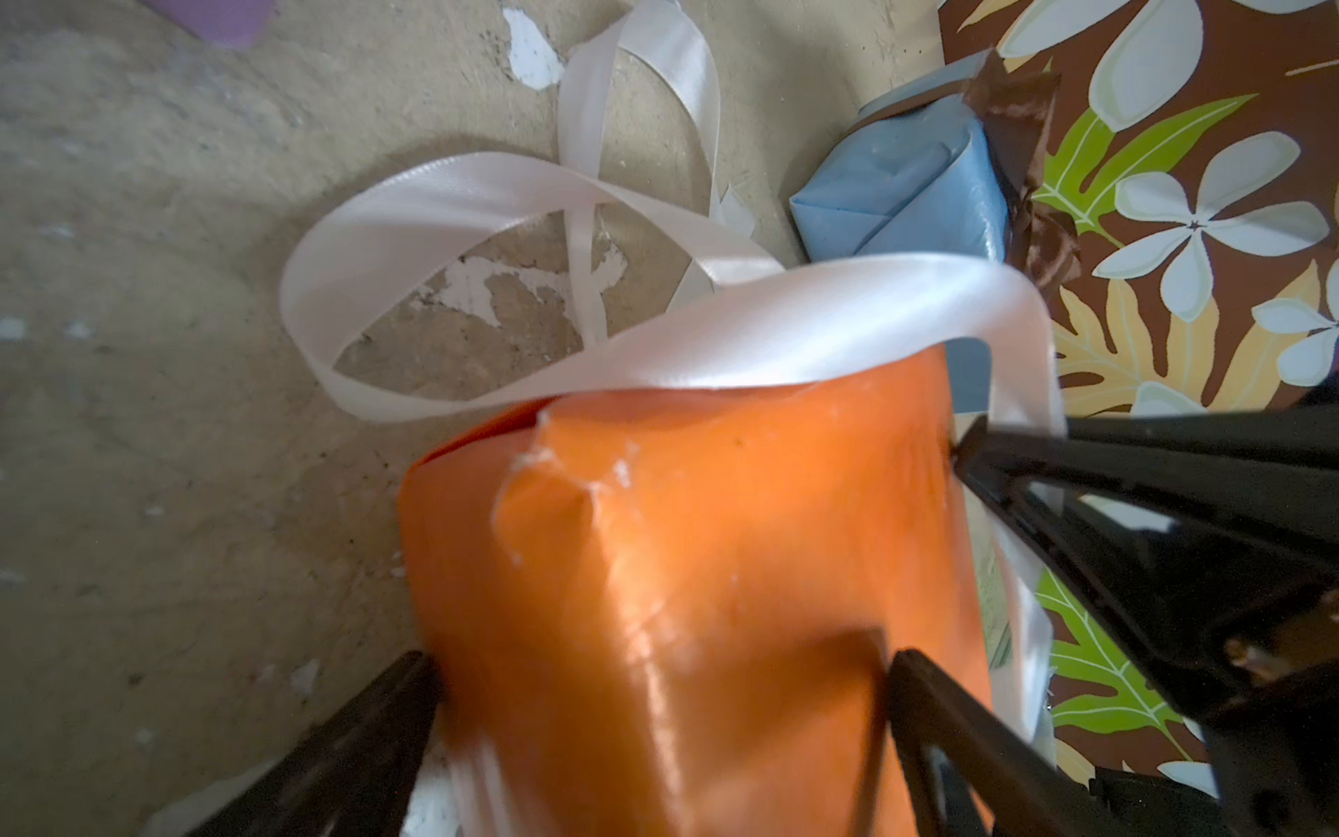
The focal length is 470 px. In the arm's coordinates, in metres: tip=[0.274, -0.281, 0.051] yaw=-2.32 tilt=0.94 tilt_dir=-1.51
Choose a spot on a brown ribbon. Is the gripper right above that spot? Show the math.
Brown ribbon: at (1011, 102)
Going straight down, the gripper lands at: (667, 679)
Offset right in the picture ≈ 0.144 m
Offset up in the picture ≈ 0.177 m
Picture right, in the arm's axes = (cos(yaw), sin(yaw)) = (cos(-2.32), sin(-2.32)) = (-0.681, -0.732)
Picture up, in the arm's axes = (-sin(yaw), cos(yaw)) = (0.732, -0.681)
Move = offset right · picture right + offset up · picture up = 0.144 · (-0.681, -0.732) + 0.177 · (0.732, -0.681) = (0.031, -0.226) m
Goal = tip + move = (0.274, -0.281) + (0.031, -0.226) = (0.305, -0.507) m
Distance to move = √(0.031² + (-0.226)²) = 0.228 m
Lined up (within 0.02 m)? 0.228 ≥ 0.02, so no
